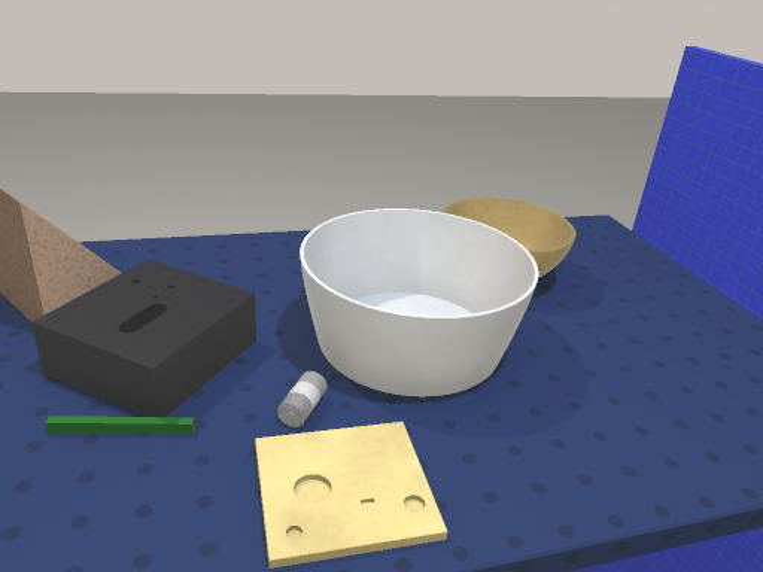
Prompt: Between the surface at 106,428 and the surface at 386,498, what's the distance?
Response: ~9.5 in

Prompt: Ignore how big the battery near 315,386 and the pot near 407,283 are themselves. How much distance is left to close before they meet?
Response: ~1.2 in

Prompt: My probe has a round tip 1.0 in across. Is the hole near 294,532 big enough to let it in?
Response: No

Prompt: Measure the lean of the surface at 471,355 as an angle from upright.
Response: ~12°

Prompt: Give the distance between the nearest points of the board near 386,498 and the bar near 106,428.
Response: ~2.2 in

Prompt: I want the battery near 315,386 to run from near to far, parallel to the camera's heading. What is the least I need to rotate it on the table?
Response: ~16°

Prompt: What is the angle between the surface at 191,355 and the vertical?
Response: ~0°

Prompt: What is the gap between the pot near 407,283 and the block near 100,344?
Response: ~2.0 in

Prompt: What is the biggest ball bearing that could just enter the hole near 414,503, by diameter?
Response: ~0.7 in

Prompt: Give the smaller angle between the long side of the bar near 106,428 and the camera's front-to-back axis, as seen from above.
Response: ~84°

